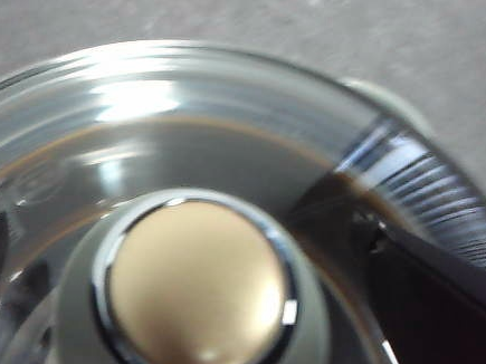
In the end effector frame, the vertical misalignment between the approach axis and the knob @ (201,287) is 1 millimeter down.
The range from the camera to the knob @ (201,287) is 111 millimeters.
Measured left/right from the fingertips, the knob @ (201,287) sits 5 millimeters to the right.
